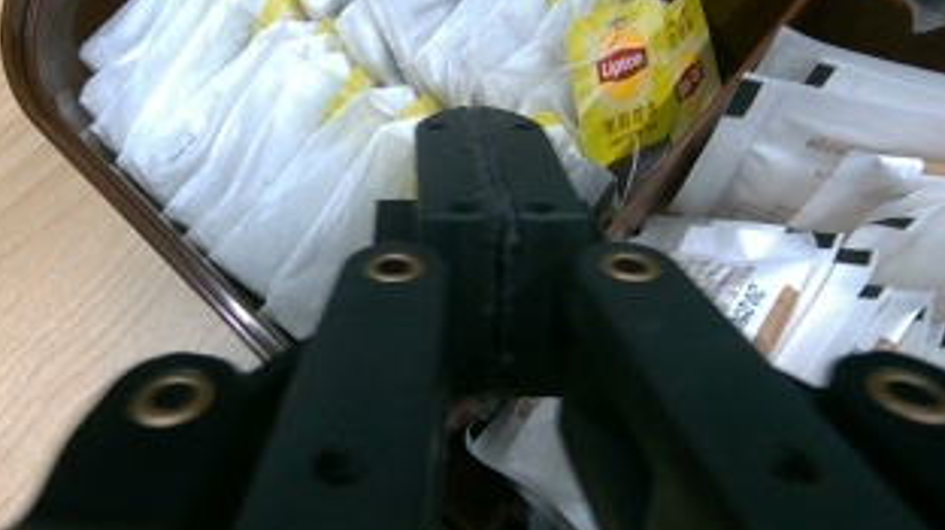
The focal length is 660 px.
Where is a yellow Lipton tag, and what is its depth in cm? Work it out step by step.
Position in the image: (619, 46)
Opposite edges: (611, 8), (633, 146)
Apparent span = sqrt((633 - 611)^2 + (146 - 8)^2) = 140 px
Real span ≈ 3.0 cm
Distance = focal length * real span / apparent span = 660 * 3.0 / 140 = 14.1 cm
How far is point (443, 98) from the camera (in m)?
0.149
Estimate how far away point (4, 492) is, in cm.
15.0
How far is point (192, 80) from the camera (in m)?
0.147
